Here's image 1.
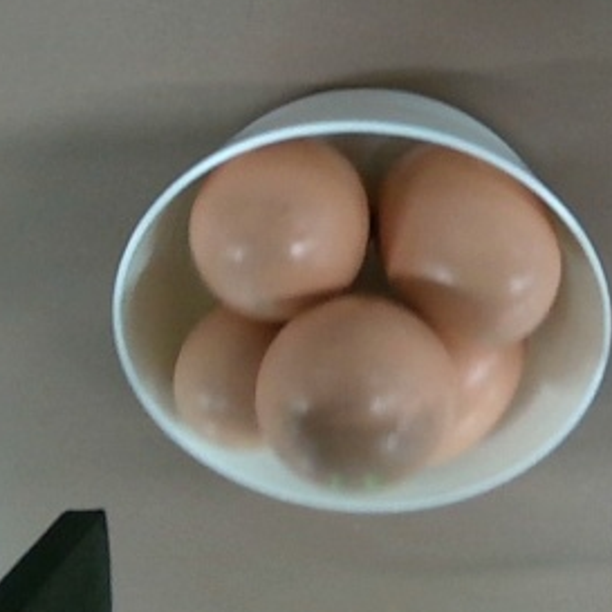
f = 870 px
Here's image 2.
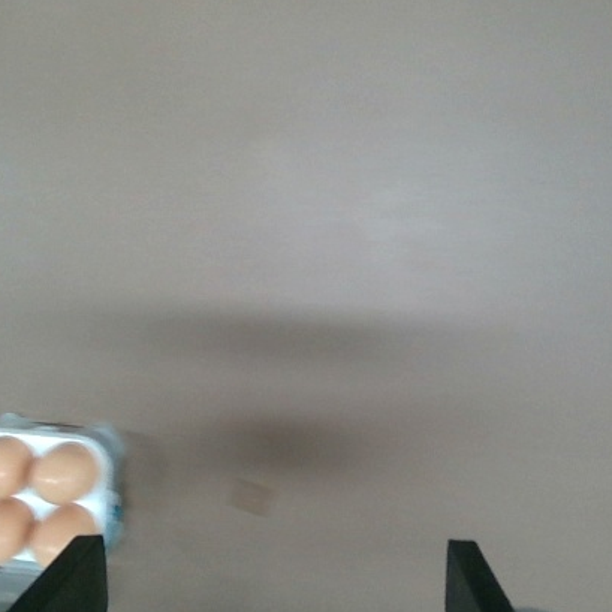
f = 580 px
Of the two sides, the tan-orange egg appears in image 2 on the left.
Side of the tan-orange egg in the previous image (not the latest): right.
